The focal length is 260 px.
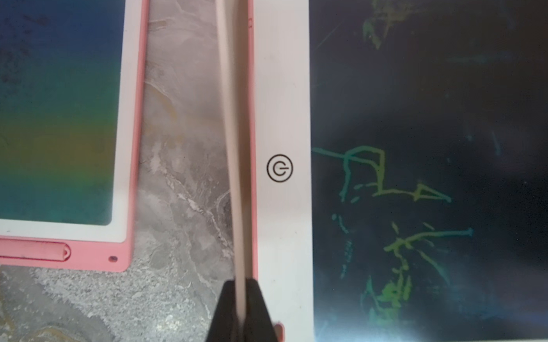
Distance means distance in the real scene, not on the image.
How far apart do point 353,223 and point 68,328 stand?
0.556 ft

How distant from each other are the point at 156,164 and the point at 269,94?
2.93 inches

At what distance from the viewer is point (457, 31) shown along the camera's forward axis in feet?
0.445

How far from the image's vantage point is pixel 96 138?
13.3cm

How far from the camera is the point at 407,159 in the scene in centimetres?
13.9

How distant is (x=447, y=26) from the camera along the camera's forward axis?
0.441 ft

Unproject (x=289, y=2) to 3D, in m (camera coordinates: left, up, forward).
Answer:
(-0.007, 0.078, 0.124)

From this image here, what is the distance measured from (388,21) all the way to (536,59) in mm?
76

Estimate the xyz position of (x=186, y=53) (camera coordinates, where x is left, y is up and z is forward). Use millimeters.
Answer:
(50, 63, 139)

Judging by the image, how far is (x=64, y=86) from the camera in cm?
12.7

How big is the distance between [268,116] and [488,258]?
4.96 inches

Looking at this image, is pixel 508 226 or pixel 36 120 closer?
pixel 36 120

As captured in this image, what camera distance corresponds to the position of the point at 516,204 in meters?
0.148

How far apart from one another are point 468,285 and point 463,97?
0.283 ft

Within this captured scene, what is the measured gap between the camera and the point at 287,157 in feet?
0.430

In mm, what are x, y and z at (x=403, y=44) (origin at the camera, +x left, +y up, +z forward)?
(-63, 59, 133)

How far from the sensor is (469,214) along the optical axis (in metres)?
0.145

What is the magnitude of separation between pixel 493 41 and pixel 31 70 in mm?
239

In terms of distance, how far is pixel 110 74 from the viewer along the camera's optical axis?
0.130 m
